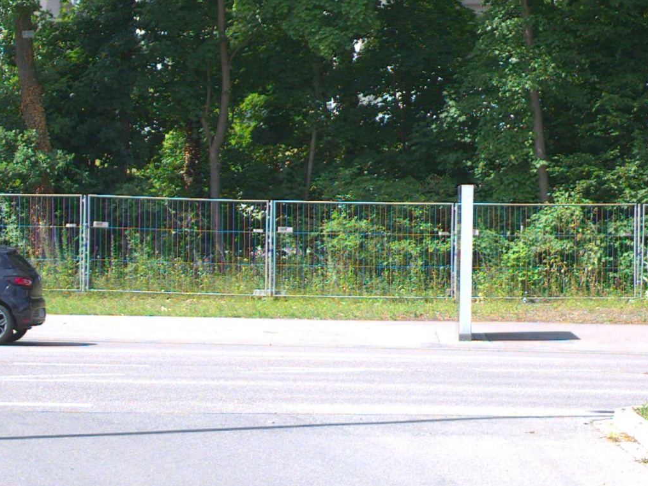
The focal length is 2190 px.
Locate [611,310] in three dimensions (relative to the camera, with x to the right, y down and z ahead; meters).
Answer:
(5.20, 1.20, 39.44)

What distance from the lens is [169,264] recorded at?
138 ft

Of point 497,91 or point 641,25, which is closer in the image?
point 641,25

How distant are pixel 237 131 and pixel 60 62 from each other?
12.8 feet

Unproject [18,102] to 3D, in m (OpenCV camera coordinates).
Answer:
(-6.05, -2.76, 43.72)

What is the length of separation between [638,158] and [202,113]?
30.3 ft

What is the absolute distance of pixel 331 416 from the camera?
659 inches

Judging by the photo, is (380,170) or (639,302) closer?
(639,302)

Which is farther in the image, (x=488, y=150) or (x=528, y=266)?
(x=488, y=150)

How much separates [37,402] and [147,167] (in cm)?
2857

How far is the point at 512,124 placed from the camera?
43.6 m

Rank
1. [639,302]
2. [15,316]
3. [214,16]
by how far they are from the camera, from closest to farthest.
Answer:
1. [15,316]
2. [639,302]
3. [214,16]

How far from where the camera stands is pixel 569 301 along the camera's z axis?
40.7 meters

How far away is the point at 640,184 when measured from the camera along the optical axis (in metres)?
42.9

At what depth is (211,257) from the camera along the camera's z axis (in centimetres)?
4407

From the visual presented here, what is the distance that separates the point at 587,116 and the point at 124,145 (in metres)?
9.65

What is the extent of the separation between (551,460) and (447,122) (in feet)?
108

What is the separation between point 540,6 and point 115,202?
970 centimetres

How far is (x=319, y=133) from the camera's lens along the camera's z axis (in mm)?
50754

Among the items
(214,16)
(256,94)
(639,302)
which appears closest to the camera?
(639,302)

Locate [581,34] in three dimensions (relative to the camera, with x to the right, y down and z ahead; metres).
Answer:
(5.12, -4.11, 43.36)

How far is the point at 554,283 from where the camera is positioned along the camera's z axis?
4237cm

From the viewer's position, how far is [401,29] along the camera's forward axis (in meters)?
46.5
